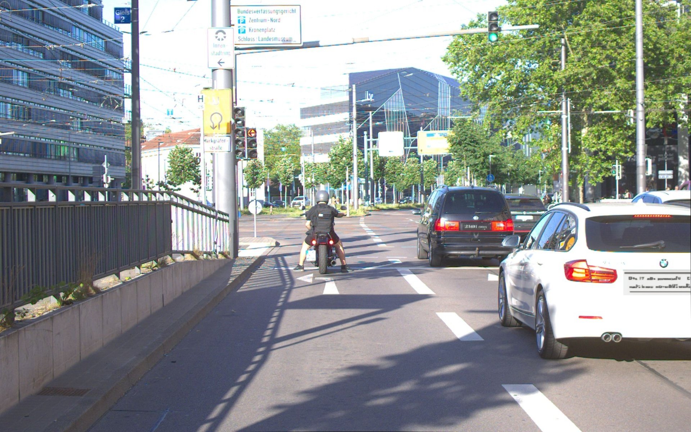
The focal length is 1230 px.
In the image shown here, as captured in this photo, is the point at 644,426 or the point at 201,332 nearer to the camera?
the point at 644,426

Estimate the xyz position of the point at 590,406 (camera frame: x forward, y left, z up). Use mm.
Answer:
(9126, -1831, -1431)

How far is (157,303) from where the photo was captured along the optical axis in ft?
45.2

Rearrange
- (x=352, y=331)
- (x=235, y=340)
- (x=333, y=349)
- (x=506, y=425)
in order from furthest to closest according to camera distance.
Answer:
(x=352, y=331) > (x=235, y=340) > (x=333, y=349) > (x=506, y=425)

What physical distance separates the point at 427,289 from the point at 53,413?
12.6 m

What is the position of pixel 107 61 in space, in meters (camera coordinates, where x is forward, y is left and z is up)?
(36.87, 7.05, 4.45)

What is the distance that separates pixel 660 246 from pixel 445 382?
218 cm

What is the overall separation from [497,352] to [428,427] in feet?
13.4

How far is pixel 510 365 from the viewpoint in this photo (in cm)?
1124

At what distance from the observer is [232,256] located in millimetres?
25500

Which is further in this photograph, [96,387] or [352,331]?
[352,331]

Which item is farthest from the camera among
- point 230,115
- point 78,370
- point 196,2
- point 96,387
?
point 196,2

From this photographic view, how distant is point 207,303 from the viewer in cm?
1616

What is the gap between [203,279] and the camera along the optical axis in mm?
18539

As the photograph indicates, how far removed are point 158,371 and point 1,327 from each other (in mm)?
2685

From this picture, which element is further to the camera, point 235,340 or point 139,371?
point 235,340

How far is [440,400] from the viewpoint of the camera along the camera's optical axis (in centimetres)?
940

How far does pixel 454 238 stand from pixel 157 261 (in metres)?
11.3

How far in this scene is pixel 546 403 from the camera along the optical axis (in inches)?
363

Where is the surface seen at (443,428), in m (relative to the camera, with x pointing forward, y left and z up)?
(8.20, -0.66, -1.43)

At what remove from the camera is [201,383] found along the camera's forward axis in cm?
1008

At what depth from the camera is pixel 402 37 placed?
32611mm

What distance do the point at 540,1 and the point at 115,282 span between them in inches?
2734
